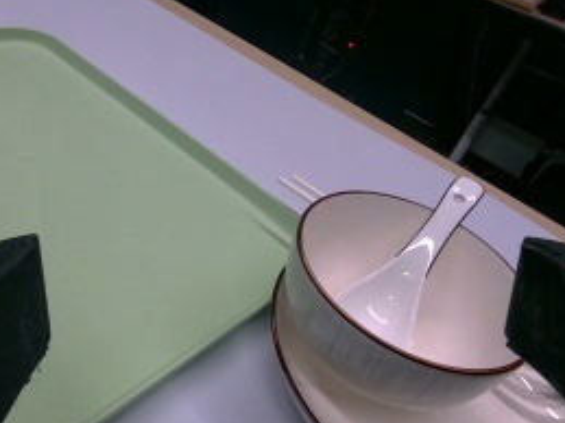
The bowl at (x=352, y=339) or the surface at (x=299, y=343), farther from camera? -> The surface at (x=299, y=343).
how far away is the bowl at (x=352, y=339) from the surface at (x=62, y=387)
(Unit: centimeters) -> 12.3cm.
Estimate how far from the lens the surface at (x=62, y=387) is. (Unit: centimeters) -> 19.1cm.
Is the surface at (x=284, y=144) more in the foreground than the surface at (x=417, y=7)? Return a boolean. -> True
ok so the surface at (x=42, y=70) and the surface at (x=354, y=27), which one is further away from the camera in this shot -> The surface at (x=354, y=27).
Estimate depth: the surface at (x=164, y=105). (Unit: centimeters) -> 43.0cm.
